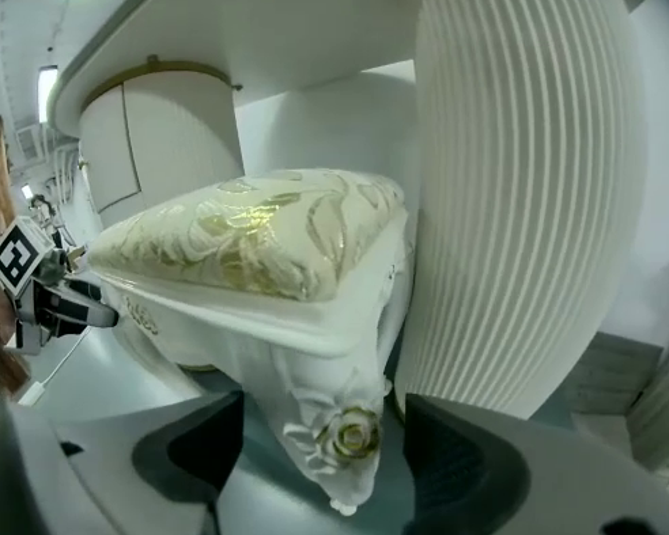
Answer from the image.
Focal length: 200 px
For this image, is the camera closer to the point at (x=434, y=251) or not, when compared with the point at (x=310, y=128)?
yes
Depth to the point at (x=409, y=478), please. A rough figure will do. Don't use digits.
two hundred forty-two millimetres
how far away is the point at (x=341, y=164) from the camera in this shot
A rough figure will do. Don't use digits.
six hundred thirty-eight millimetres
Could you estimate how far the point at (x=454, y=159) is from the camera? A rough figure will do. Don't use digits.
one hundred eighty-five millimetres
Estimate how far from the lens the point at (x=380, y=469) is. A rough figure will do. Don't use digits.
two hundred sixty-one millimetres
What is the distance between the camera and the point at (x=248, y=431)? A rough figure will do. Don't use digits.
three hundred thirty-two millimetres
